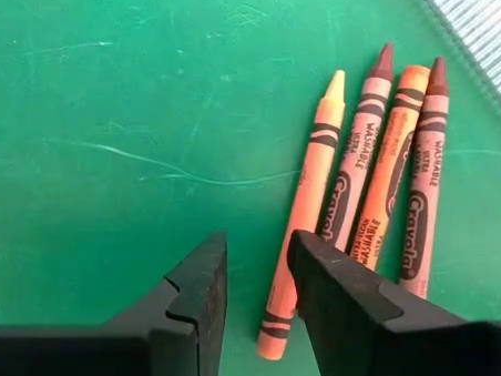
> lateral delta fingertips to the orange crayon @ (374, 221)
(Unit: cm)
3.4 right
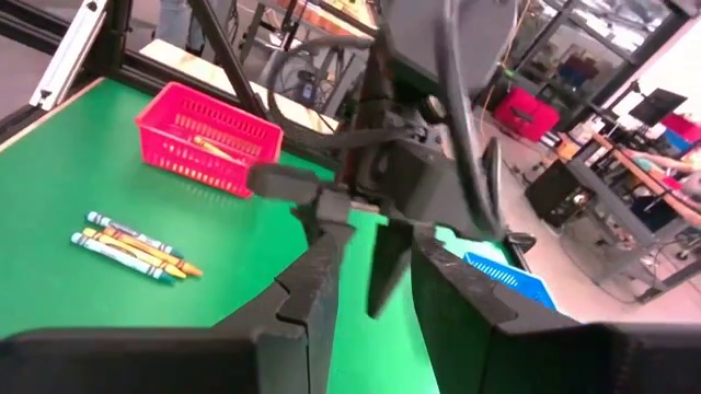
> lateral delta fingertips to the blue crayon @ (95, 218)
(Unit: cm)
23.9 left
